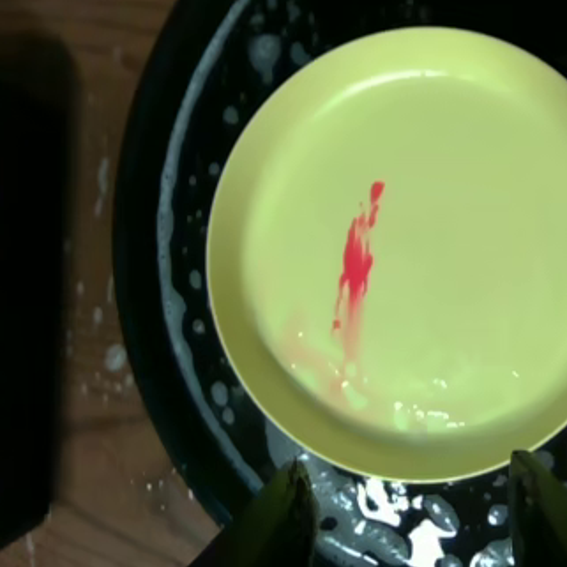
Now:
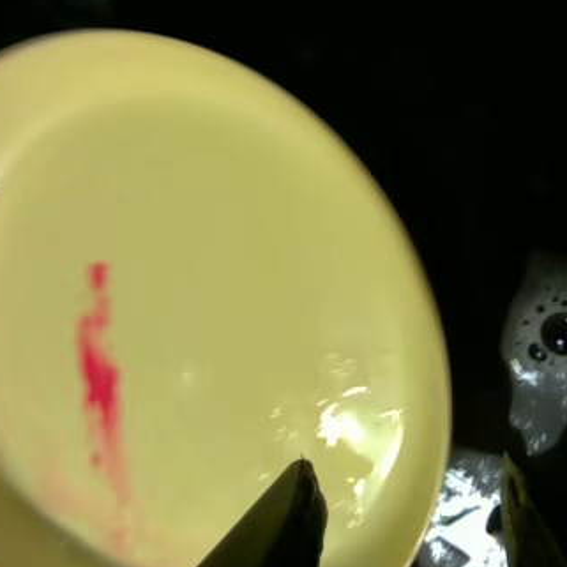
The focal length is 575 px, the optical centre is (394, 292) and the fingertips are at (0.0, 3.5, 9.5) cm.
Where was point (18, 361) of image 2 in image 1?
[295, 246]
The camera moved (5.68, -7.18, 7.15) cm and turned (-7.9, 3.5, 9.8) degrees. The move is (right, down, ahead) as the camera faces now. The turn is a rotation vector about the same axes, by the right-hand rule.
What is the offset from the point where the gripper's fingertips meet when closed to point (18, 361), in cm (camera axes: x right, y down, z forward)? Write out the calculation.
Same point in image 1: (295, 246)
Lens distortion: small
Corrected for the turn = (295, 246) rotated by (7.9, -3.5, -9.8) degrees = (243, 185)
Parallax in x = 243 − 18 = 225 px
Pixels from centre = 243 − 394 = -151 px
Depth = (focal length × move right − pixels from centre × move ahead) ÷ parallax = (575 × 5.68 − (-151) × 7.15) ÷ 225 = (3266 − (-1079.65)) ÷ 225 = 4345.65 ÷ 225 = 19.3 cm
Right of the camera = (x − centre x) × depth ÷ focal length = (18 − 394) × 19.3 ÷ 575 = -12.6 cm
Down from the camera = (y − centre y) × depth ÷ focal length = (361 − 292) × 19.3 ÷ 575 = 2.3 cm
Offset = (right, down, depth) − fingertips = (-12.6, 2.3, 19.3) − (0.0, 3.5, 9.5) = (-12.6, -1.2, 9.8) cm
Between the fingers? no
